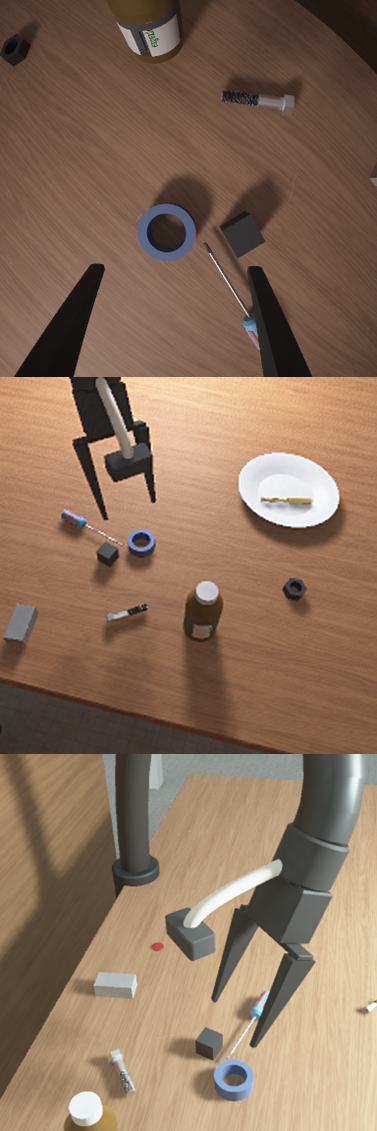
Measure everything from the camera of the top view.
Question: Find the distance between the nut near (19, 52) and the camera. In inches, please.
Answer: 8.4 inches.

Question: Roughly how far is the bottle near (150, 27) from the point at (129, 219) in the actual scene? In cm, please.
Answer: 16.0 centimetres.

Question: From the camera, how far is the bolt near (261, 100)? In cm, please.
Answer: 20.2 centimetres.

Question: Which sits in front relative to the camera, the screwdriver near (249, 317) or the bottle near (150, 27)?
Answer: The bottle.

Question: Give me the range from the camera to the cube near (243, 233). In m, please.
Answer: 0.193 metres.

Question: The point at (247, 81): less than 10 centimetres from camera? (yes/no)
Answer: No.

